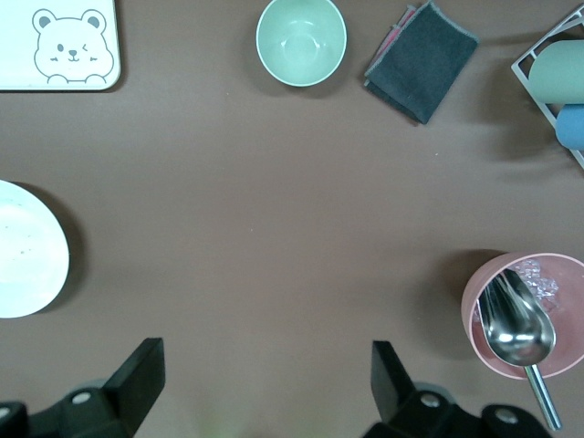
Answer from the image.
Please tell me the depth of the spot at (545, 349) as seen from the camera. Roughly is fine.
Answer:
Around 51 cm.
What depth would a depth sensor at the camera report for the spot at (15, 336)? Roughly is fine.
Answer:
I'd estimate 61 cm.
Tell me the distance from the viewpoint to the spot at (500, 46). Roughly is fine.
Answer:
The depth is 52 cm.
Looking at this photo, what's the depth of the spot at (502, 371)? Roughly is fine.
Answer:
It's roughly 53 cm from the lens.
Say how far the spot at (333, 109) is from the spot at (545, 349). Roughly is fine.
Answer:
Roughly 47 cm in a straight line.
